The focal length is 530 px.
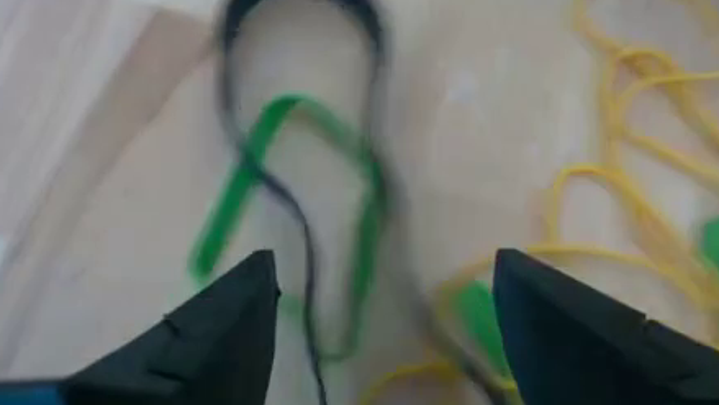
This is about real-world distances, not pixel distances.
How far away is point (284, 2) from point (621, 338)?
4.94 inches

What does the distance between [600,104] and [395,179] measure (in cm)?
6.8

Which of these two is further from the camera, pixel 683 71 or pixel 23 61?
pixel 683 71

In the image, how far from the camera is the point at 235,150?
140 millimetres

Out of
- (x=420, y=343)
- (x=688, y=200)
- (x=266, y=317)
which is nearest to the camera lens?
(x=266, y=317)

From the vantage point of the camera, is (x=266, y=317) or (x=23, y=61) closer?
(x=266, y=317)

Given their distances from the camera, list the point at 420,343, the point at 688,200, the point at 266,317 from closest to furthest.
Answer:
the point at 266,317 → the point at 420,343 → the point at 688,200

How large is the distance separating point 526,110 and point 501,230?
3.7 centimetres

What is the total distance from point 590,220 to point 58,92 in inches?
5.81

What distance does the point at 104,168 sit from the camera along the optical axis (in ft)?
0.439

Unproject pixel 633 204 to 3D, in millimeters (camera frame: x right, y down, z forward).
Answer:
(77, 0, 152)

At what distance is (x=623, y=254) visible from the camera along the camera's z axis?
5.80 inches

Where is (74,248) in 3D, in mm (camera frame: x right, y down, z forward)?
(-70, 11, 128)

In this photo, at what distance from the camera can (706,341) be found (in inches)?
5.62

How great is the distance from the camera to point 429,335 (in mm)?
134

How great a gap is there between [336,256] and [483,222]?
41 millimetres

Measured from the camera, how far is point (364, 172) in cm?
14.3

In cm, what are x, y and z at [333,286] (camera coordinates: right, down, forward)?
(-0.7, 2.1, 13.4)

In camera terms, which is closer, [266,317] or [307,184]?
[266,317]

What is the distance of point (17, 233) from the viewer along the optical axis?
12.7 cm

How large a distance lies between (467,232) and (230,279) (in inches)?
2.92

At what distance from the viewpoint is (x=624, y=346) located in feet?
0.228

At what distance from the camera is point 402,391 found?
0.130m
